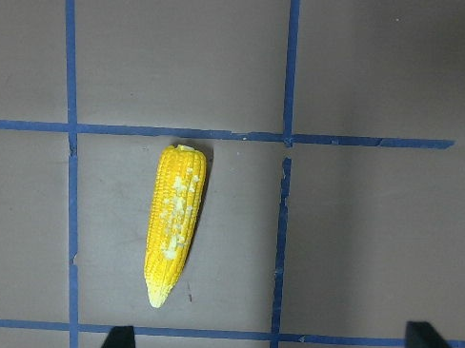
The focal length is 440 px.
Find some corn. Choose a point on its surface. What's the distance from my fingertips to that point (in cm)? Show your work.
Where the fingertips would meet: at (266, 334), depth: about 16.0 cm
Corn: at (182, 165), depth: about 45.3 cm
Forward = object depth - fingertip depth = 45.3 - 16.0 = 29.3 cm
Right of the fingertips: about -6.3 cm
Down from the fingertips: about -6.9 cm
Total distance = sqrt(forward^2 + right^2 + down^2) = sqrt(29.3^2 + (-6.3)^2 + (-6.9)^2) = 30.8 cm
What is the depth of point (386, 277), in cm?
51.3
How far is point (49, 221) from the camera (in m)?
0.505
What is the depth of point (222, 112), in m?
0.484
